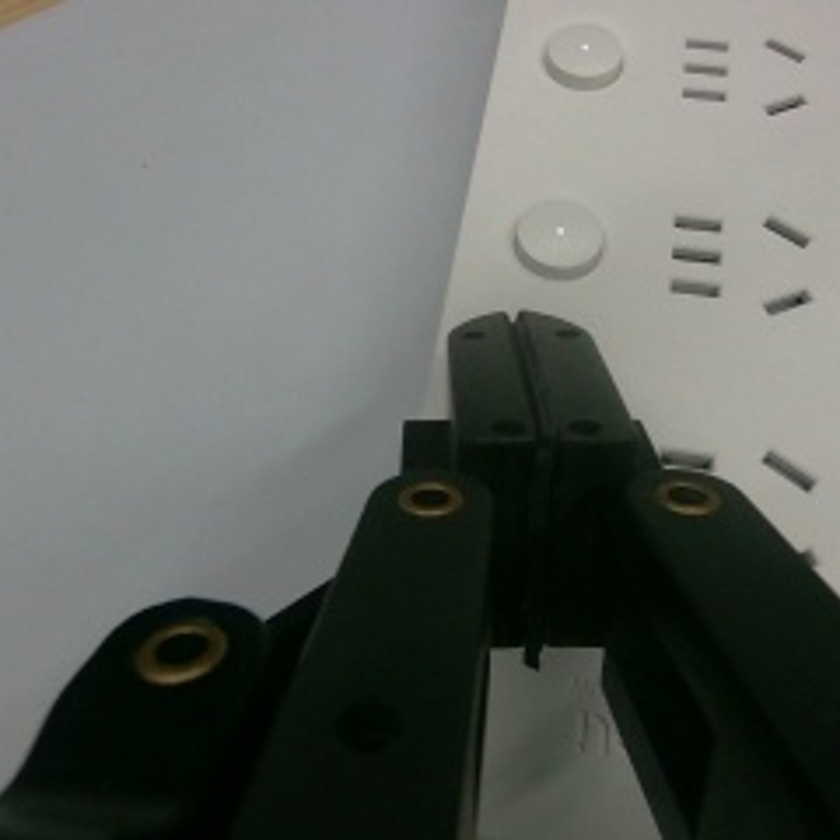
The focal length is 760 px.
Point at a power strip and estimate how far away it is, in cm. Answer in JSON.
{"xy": [670, 218], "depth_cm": 12.6}
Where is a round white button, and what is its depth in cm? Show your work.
Pixel: (558, 236)
Edges: (516, 239), (603, 239)
Size in pixels = 603 − 516 = 87 px
True size ≈ 1.4 cm
Depth = focal length × true size ÷ size in pixels = 760 × 1.4 ÷ 87 = 12.2 cm
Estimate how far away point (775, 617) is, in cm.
6.1
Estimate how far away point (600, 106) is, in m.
0.137
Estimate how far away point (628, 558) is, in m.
0.076
